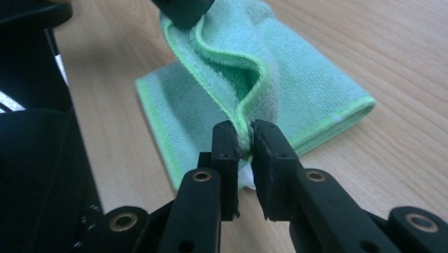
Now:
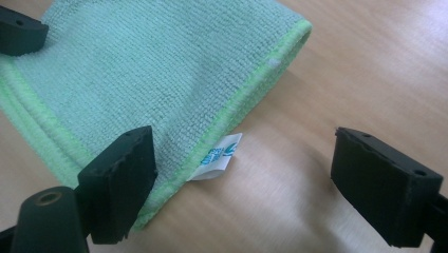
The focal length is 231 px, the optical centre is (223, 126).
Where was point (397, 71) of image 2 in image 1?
out of view
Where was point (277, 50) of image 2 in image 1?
moved
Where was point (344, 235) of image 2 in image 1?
out of view
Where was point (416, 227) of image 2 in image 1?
on the gripper
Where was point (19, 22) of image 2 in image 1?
moved
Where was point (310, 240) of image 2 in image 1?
out of view
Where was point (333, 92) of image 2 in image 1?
out of view
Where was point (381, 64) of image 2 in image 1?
out of view
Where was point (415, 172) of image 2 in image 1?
on the gripper
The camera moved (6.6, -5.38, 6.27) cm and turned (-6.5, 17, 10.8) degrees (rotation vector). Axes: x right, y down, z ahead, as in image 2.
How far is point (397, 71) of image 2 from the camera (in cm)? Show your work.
Match in image 1: out of view, so can't triangulate
Estimated depth ≈ 13.1 cm
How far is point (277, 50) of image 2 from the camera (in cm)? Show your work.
Match in image 1: it moved, so can't triangulate
Estimated depth ≈ 9.2 cm
